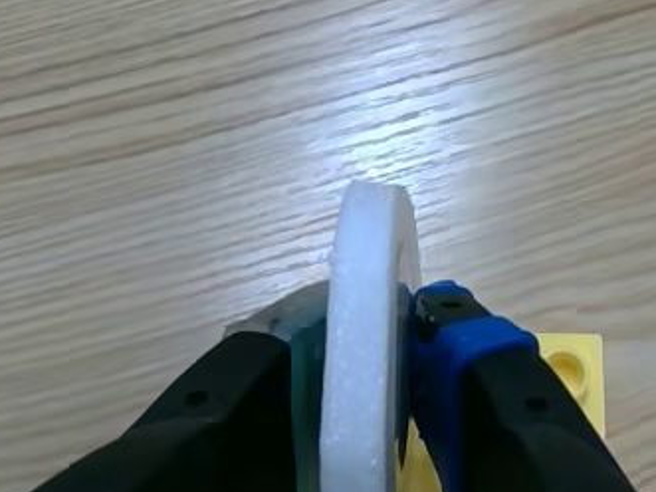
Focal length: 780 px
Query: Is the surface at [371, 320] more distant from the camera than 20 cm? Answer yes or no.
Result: no
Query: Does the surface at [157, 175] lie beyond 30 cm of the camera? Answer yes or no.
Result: no
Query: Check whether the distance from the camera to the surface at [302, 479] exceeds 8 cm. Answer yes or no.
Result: yes
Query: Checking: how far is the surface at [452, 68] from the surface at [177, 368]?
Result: around 9.4 cm
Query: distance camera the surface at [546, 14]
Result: around 19.2 cm
